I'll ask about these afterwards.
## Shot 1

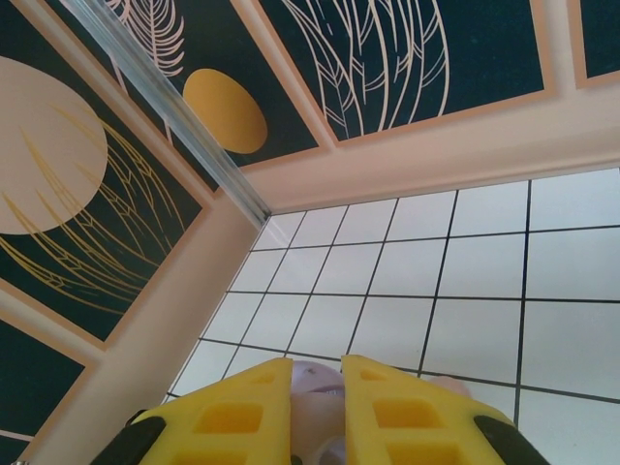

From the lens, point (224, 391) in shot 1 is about 7.3 centimeters away.
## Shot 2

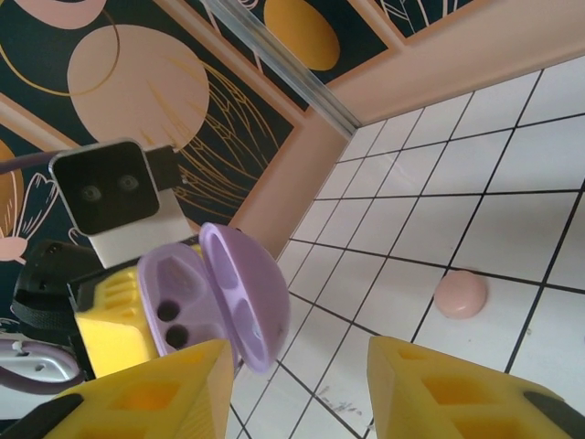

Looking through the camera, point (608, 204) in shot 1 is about 44.7 centimeters away.
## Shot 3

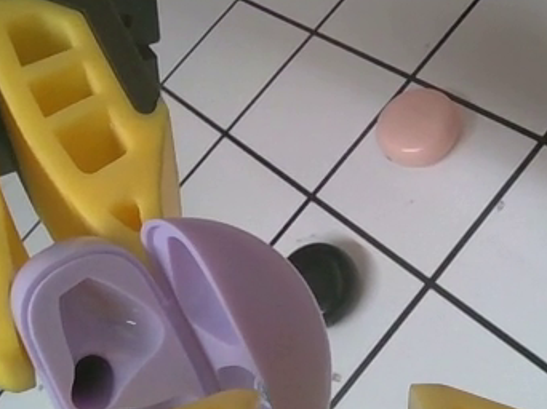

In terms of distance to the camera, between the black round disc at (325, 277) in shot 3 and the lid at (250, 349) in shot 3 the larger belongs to the black round disc.
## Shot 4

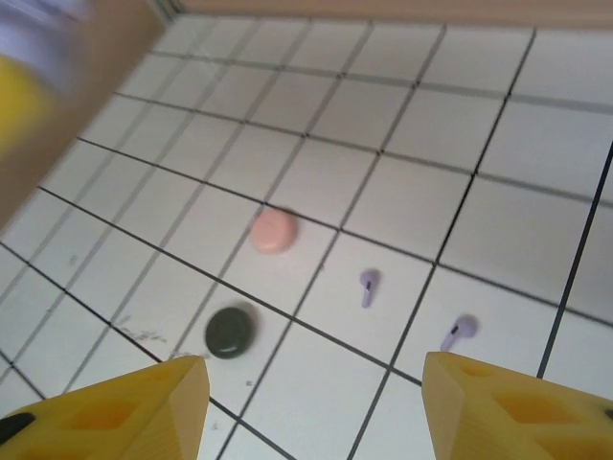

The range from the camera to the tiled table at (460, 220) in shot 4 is 34.9 centimeters.
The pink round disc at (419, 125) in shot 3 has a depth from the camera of 35.8 centimeters.
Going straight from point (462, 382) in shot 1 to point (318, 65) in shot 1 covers 46.4 centimeters.
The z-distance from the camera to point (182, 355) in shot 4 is 38.1 centimeters.
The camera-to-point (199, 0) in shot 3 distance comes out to 56.1 centimeters.
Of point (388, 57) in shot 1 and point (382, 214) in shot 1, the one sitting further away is point (382, 214) in shot 1.
